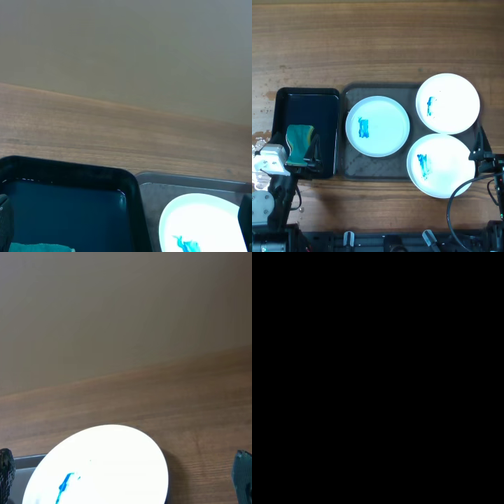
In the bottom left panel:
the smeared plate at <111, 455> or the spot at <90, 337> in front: smeared plate at <111, 455>
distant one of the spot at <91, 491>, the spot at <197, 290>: spot at <197, 290>
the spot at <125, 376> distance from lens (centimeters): 60.2
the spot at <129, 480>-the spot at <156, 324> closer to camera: spot at <129, 480>
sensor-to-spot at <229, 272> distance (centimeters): 51.4
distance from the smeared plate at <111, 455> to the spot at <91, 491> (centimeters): 5.3
